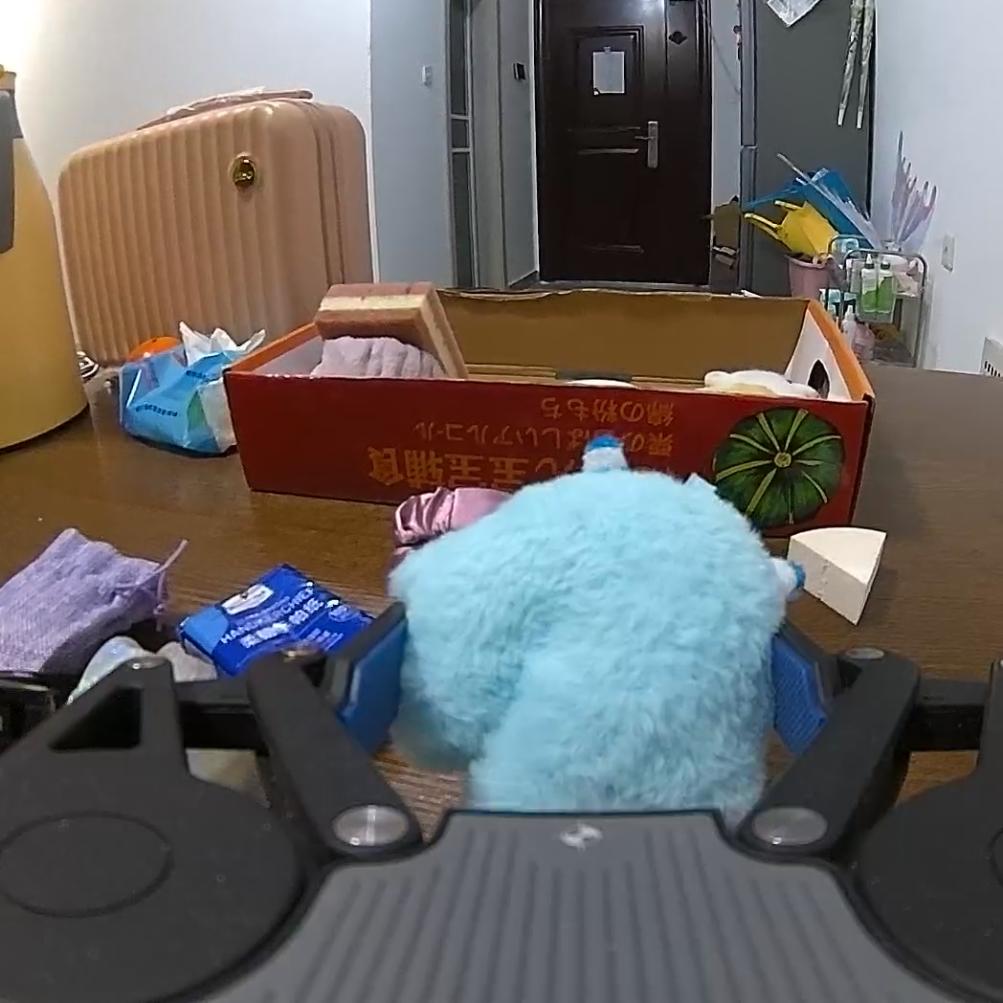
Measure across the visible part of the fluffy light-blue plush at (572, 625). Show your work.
Physical size ≈ 6.5 cm
Opposite edges: (408, 616), (772, 636)
Size in pixels = √((772 − 408)² + (636 − 616)²) = 365 px
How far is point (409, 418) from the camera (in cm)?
33.2
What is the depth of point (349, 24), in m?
2.356
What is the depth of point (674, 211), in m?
4.493
